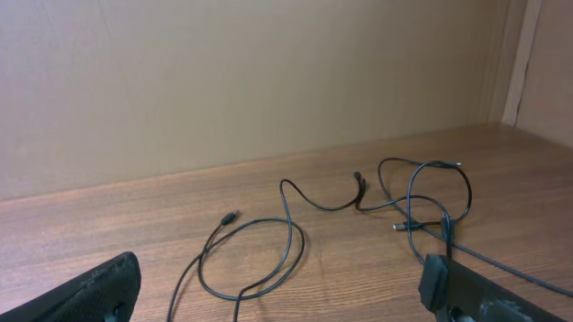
The camera's distance to the beige wall at (270,77) comes out to 0.567 metres.
The depth of the spot at (284,195) is 0.484 metres.
The image puts the spot at (297,140) at a depth of 0.631 metres.
The spot at (379,190) sits 0.468 metres from the camera.
The spot at (87,207) is at a depth of 0.540 metres.
The spot at (163,214) sits 0.486 metres from the camera.
Looking through the camera, the spot at (85,38) is about 0.503 metres away.
The spot at (477,190) sits 0.435 metres from the camera.
